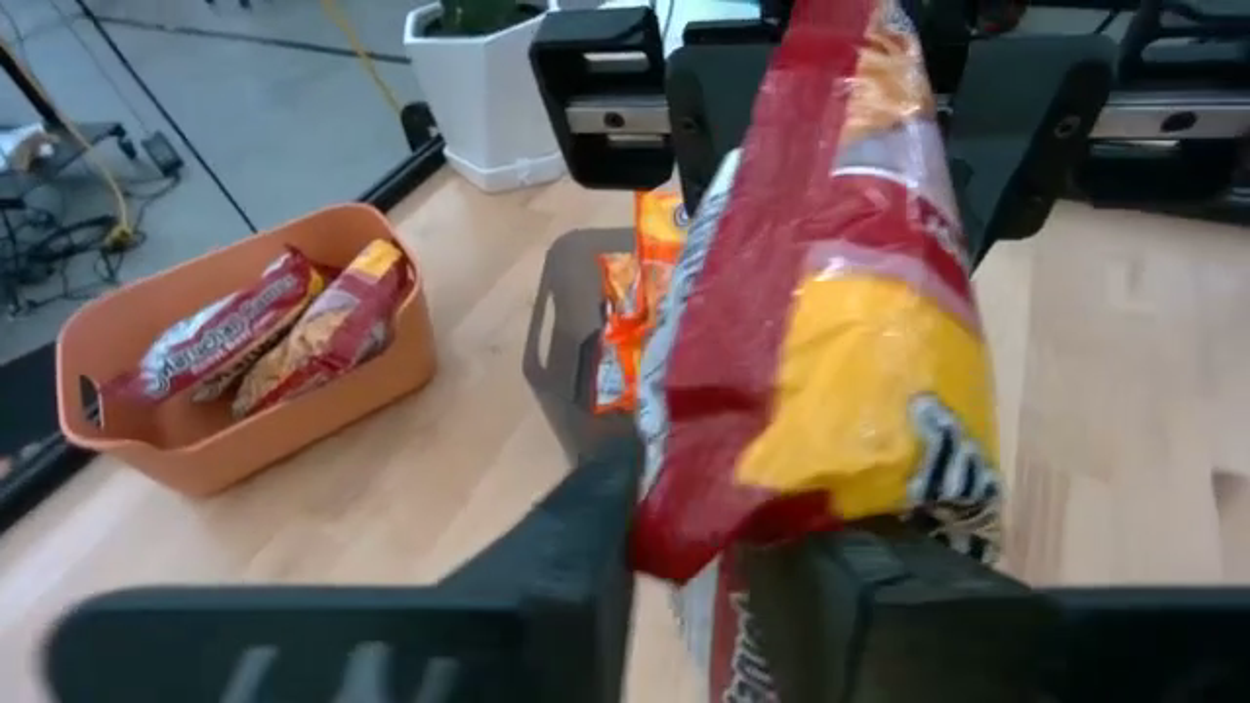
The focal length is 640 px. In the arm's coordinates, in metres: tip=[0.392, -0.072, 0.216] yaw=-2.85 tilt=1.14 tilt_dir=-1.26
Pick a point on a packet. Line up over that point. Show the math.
Packet: pixel (209, 348)
Spot straight below the gripper: (688, 467)
Error right in the picture ~ -0.264 m
Error up in the picture ~ 0.199 m
Picture right, in the arm's axes = (cos(yaw), sin(yaw)) = (cos(-2.85), sin(-2.85)) = (-0.958, -0.287)
Picture up, in the arm's axes = (-sin(yaw), cos(yaw)) = (0.287, -0.958)
Move = error right * picture right + error up * picture up = -0.264 * (-0.958, -0.287) + 0.199 * (0.287, -0.958) = (0.310, -0.115) m
Target = tip + move = (0.392, -0.072) + (0.310, -0.115) = (0.702, -0.187) m
Length of the move = sqrt(0.310**2 + (-0.115)**2) = 0.331 m
Lined up to begin with (within 0.02 m)? 0.331 >= 0.02, so no
